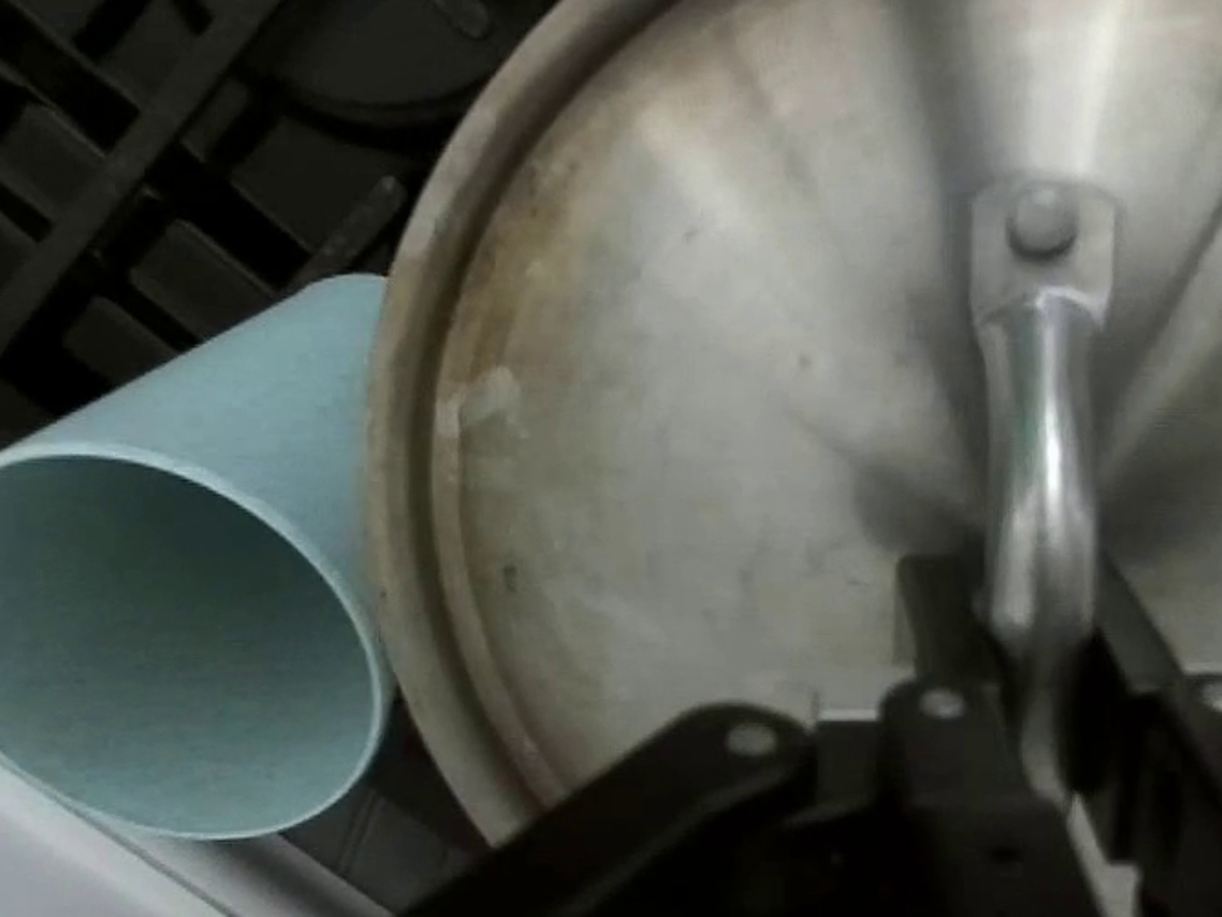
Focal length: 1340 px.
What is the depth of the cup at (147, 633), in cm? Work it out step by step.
Real size ~ 9.0 cm
Edges: (140, 376), (153, 832)
Size in the image = sqrt((153 - 140)**2 + (832 - 376)**2) = 456 px
Distance from the camera = focal length * real size / size in the image = 1340 * 9.0 / 456 = 26.4 cm
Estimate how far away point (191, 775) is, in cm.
27.4
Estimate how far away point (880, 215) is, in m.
0.17
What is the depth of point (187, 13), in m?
0.36
